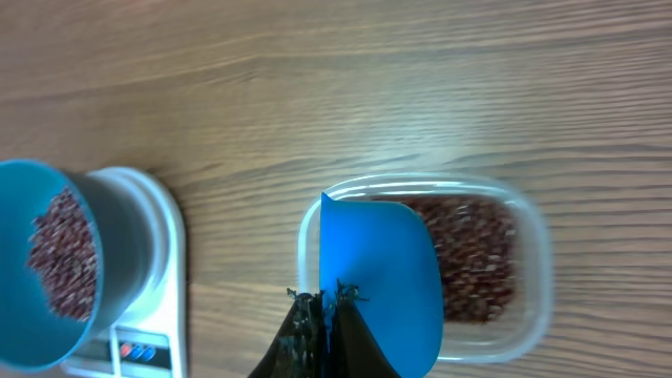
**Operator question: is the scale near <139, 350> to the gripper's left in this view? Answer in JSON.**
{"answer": true}

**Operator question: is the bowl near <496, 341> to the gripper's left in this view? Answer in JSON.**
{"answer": false}

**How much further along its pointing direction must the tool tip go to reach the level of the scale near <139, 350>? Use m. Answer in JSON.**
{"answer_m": 0.168}

